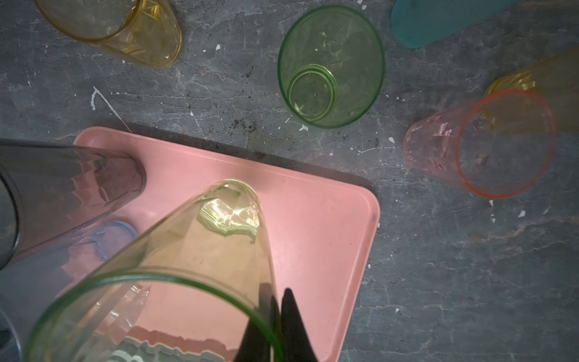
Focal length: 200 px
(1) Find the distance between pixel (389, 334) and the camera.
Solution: I'd estimate 11.8 in.
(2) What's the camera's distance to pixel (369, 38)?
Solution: Roughly 6.2 in from the viewpoint.
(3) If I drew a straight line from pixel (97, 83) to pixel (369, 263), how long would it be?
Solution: It comes to 16.0 in.
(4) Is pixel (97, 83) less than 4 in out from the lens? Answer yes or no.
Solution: no
